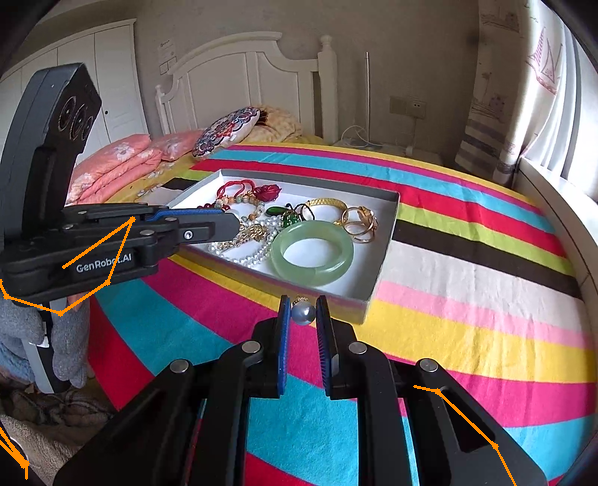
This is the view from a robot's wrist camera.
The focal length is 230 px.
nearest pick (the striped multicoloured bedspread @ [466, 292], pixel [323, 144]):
The striped multicoloured bedspread @ [466, 292]
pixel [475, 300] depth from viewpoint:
16.9 cm
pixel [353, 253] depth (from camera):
20.6 cm
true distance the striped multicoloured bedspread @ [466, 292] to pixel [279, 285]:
17.8 cm
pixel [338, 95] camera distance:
95.4 cm
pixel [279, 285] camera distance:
18.0 cm
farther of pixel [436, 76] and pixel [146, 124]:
Pixel [146, 124]
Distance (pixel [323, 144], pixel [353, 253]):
95.7 cm
